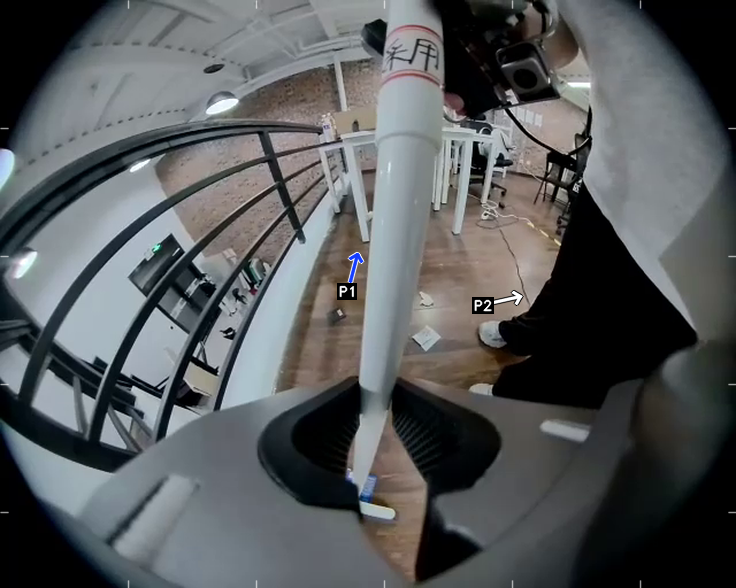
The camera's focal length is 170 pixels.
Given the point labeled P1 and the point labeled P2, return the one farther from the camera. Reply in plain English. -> The more distant is the point labeled P1.
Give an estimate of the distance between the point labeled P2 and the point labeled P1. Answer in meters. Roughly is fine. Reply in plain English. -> They're about 1.1 m apart.
